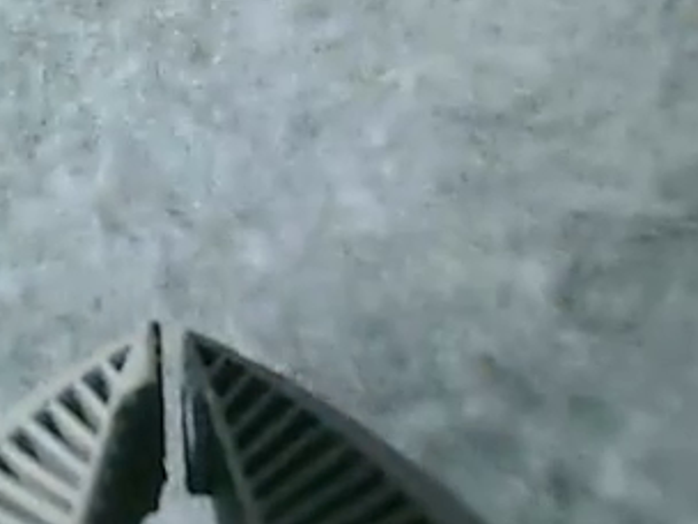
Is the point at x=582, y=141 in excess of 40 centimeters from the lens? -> No
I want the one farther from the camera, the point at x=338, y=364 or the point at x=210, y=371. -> The point at x=338, y=364
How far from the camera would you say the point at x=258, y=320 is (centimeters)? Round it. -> 18 centimeters
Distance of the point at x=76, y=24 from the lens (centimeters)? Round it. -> 19 centimeters
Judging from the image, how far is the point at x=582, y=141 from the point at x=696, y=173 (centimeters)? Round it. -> 2 centimeters
